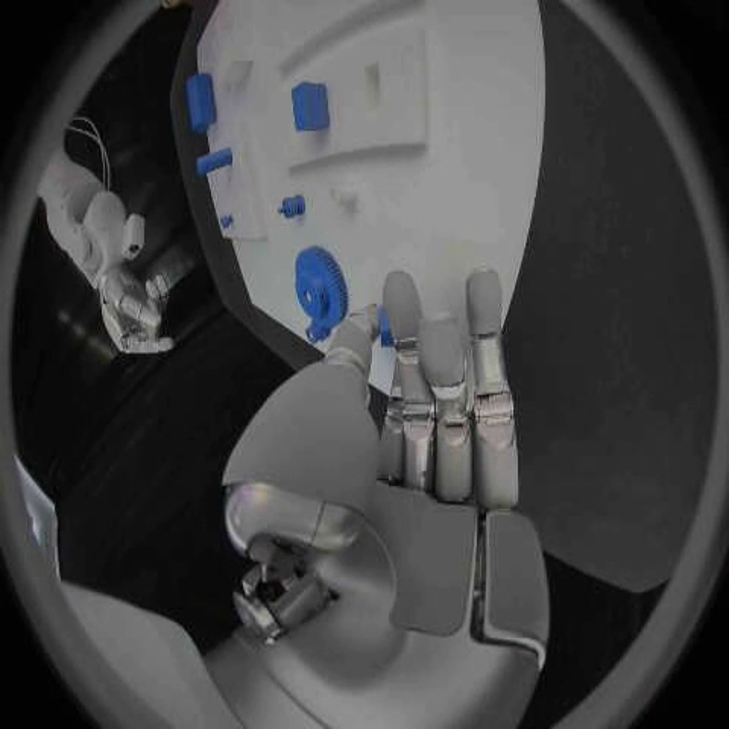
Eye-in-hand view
Estimate how far the spot at (x=231, y=284) lies from the spot at (x=544, y=415) in the physical scene.
=> Straight line: 54.4 cm.
If I'm looking through this camera, how far away is the spot at (x=231, y=284)?
=> The spot at (x=231, y=284) sits about 39.7 cm away.
From where the camera sits, does the spot at (x=274, y=252) lie nearer than the spot at (x=193, y=343)?
=> yep
Measure the spot at (x=433, y=231) to the spot at (x=283, y=192), straight line.
=> Straight line: 13.5 cm.
What's the camera's distance to the spot at (x=515, y=392)?
=> The depth is 11.3 cm.
Need the closer of the spot at (x=544, y=415) and the spot at (x=283, y=192) to the camera.
=> The spot at (x=544, y=415) is nearer.
